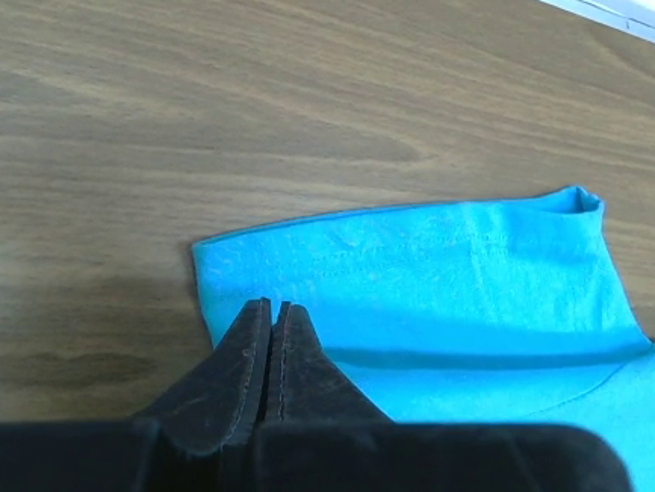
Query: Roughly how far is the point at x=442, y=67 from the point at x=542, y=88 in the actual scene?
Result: 0.050 m.
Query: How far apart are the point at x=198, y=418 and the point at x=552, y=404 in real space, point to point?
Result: 0.190 m.
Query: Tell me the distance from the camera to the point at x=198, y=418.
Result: 0.076 m.
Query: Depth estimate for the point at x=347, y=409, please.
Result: 0.082 m.
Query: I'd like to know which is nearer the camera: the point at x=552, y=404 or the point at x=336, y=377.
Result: The point at x=336, y=377.
